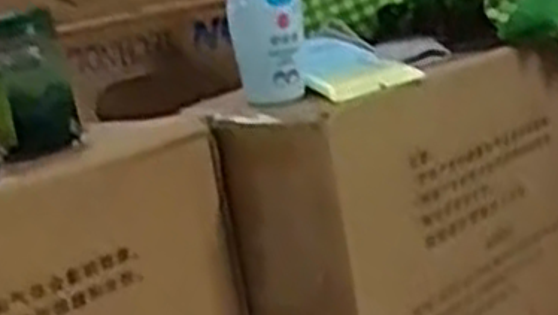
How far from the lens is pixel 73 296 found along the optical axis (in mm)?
536

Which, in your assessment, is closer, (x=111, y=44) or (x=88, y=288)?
(x=88, y=288)

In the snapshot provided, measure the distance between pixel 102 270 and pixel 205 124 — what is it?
0.101 m

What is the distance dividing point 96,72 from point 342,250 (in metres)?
0.281

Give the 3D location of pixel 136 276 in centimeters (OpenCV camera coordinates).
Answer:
(-6.8, 5.7, 57.2)

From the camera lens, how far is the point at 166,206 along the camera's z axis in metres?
0.593

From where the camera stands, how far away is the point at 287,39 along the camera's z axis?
2.069 feet

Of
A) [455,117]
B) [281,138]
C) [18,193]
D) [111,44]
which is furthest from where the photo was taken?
[111,44]

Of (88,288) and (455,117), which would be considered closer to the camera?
(88,288)

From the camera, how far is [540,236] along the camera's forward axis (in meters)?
0.736

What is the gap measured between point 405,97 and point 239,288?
0.437 feet

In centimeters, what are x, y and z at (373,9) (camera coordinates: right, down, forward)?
(5.9, -9.2, 73.8)

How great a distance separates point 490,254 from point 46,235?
0.902ft

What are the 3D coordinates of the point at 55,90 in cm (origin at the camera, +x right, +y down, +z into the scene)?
(-11.0, -3.3, 59.6)

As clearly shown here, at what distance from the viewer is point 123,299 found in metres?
0.561

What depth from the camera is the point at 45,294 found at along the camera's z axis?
0.523 m

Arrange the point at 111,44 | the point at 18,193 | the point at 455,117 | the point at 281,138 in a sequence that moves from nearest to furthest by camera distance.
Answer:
the point at 18,193
the point at 281,138
the point at 455,117
the point at 111,44

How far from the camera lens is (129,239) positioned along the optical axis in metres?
0.577

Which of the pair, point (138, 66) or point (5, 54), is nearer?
point (5, 54)

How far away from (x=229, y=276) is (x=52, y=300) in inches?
4.58

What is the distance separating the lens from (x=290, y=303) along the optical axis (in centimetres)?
61.5

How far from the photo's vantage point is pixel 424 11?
74.7cm

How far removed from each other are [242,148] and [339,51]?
0.104m
